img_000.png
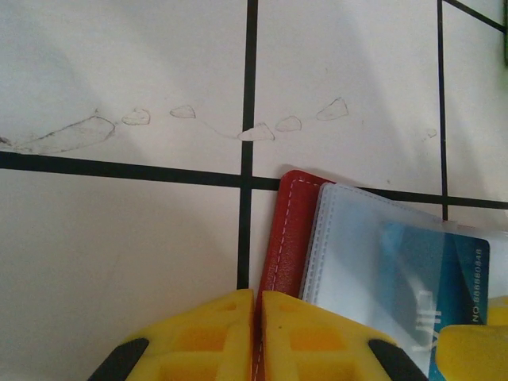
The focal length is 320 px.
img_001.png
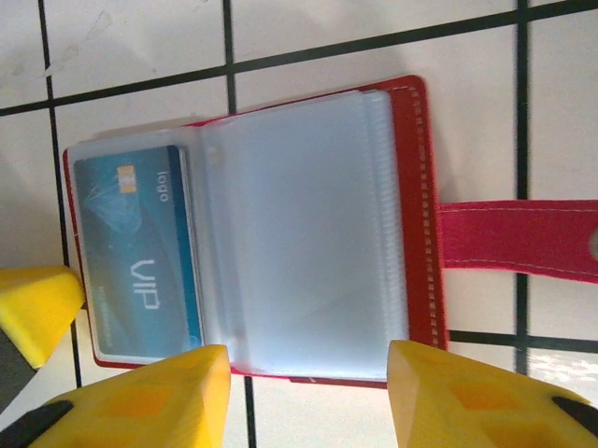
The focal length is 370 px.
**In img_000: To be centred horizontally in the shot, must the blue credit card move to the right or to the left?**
left

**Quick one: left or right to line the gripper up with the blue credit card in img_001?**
left

